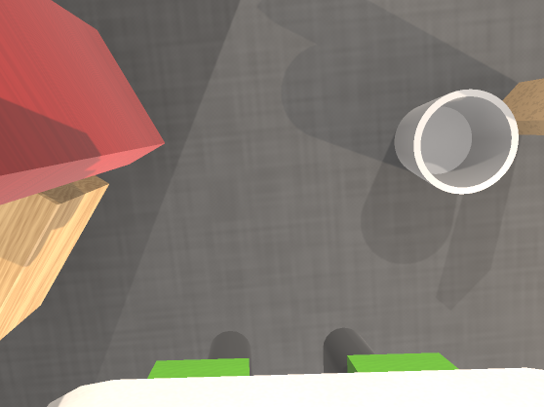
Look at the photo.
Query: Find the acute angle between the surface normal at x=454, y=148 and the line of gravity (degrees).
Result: 0
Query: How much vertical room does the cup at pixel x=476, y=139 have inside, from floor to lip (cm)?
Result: 2.6
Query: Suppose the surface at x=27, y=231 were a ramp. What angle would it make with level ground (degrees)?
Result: 0
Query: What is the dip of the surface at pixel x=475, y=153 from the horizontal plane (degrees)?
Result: 82
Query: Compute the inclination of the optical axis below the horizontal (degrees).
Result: 78
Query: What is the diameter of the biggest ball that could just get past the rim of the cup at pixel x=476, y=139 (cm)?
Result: 4.1
